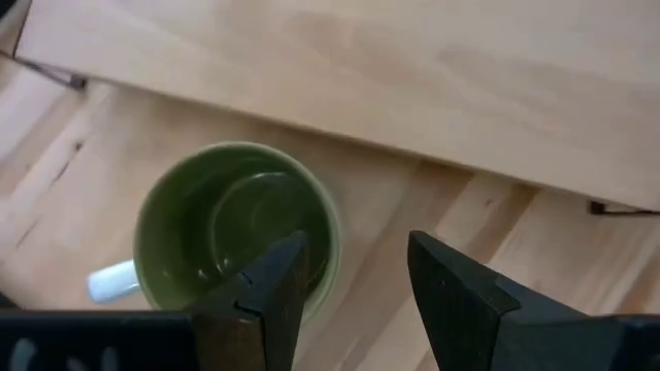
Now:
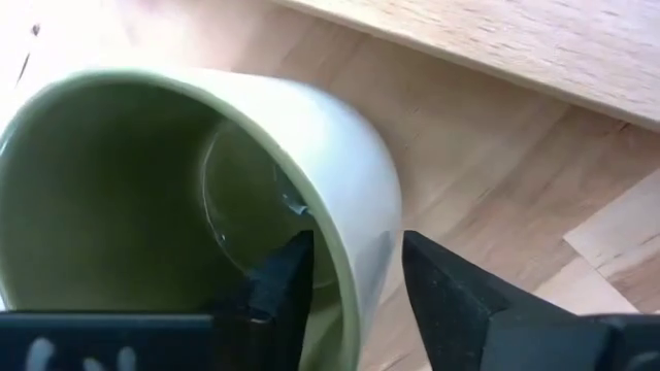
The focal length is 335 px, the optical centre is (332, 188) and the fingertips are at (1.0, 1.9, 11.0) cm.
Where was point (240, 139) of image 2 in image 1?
[241, 192]
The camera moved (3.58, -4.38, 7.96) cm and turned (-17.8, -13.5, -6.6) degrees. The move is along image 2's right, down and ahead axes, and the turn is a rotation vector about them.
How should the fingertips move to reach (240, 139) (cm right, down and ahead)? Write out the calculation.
In image 1: (241, 192)
Lens distortion: small
Without the rotation = (241, 192) rotated by (17.8, 13.5, 6.6) degrees = (326, 80)
Parallax in x = 326 - 240 = 86 px
Pixels from centre = 326 - 332 = -6 px
Depth = (focal length * move right - pixels from centre * move ahead) / parallax = (335 * 3.58 - (-6) * 7.96) / 86 = (1199.3 - (-47.76)) / 86 = 1247.06 / 86 = 14.5 cm
Right of the camera = (x - centre x) * depth / focal length = (240 - 332) * 14.5 / 335 = -4.0 cm
Down from the camera = (y - centre y) * depth / focal length = (139 - 188) * 14.5 / 335 = -2.1 cm
From the fingertips = (right, down, depth) - fingertips = (-4.0, -2.1, 14.5) - (1.0, 1.9, 11.0) = (-5.0, -4.0, 3.5) cm
Between the fingers? no
